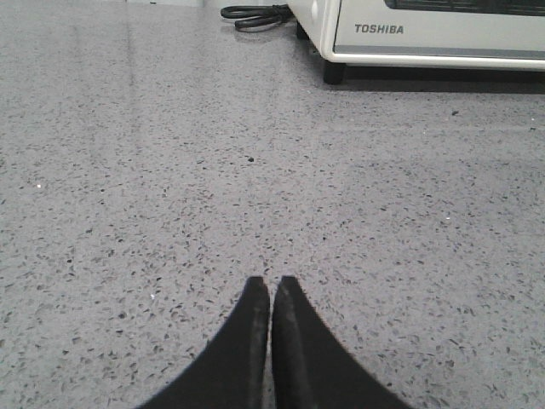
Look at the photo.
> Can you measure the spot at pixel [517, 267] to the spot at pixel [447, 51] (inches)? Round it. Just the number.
8
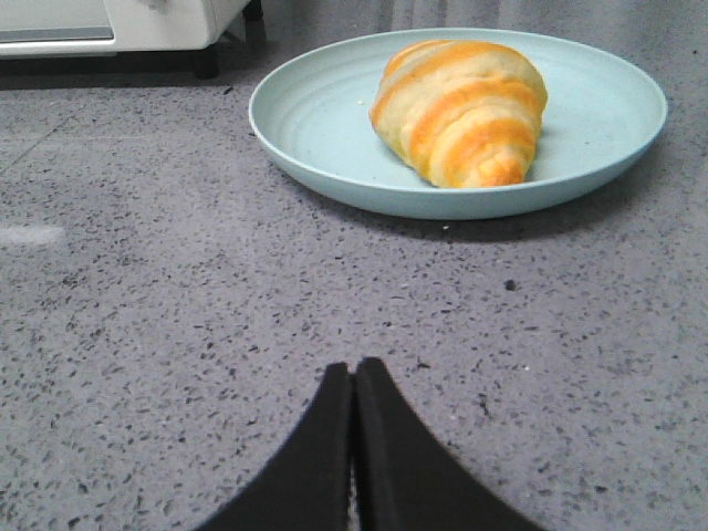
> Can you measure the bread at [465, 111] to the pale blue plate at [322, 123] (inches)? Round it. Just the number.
4
